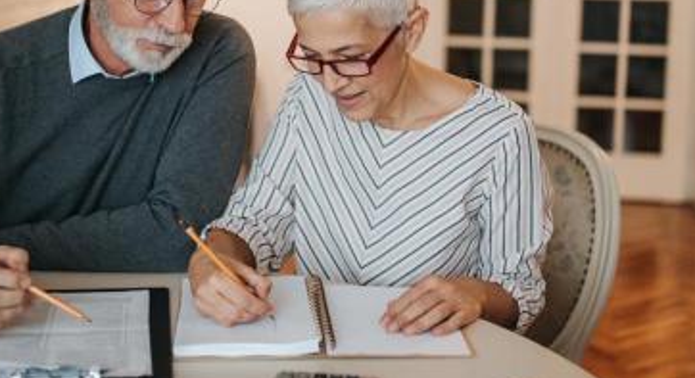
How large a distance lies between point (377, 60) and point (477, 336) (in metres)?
0.47

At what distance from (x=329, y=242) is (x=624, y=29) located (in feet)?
13.5

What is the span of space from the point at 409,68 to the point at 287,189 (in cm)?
30

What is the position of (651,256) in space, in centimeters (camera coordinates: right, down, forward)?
(126, 28, 501)

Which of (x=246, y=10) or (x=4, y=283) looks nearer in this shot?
(x=4, y=283)

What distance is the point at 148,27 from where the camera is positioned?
216cm

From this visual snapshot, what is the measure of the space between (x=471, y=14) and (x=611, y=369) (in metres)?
2.61

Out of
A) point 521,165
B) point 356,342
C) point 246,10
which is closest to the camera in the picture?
point 356,342

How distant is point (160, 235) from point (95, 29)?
48 centimetres

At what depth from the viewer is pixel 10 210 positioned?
2.24 meters

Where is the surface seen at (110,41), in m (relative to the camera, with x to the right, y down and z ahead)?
(-0.44, -0.27, 2.20)

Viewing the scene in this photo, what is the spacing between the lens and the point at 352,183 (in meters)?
2.02

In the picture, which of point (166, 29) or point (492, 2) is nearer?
point (166, 29)

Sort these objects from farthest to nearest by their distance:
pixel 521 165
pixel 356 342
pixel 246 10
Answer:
pixel 246 10 → pixel 521 165 → pixel 356 342

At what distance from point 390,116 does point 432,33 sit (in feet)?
13.1

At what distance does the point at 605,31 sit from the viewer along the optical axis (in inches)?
230

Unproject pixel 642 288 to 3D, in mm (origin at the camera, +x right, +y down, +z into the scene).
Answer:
(1118, 378, 4583)

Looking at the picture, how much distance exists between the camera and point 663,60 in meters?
5.84

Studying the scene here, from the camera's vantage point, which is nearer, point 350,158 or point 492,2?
point 350,158

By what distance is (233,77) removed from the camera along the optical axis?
7.55ft

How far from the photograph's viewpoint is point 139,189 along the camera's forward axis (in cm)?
226

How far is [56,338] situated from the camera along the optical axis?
1.59 meters

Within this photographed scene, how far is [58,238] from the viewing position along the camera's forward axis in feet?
6.57
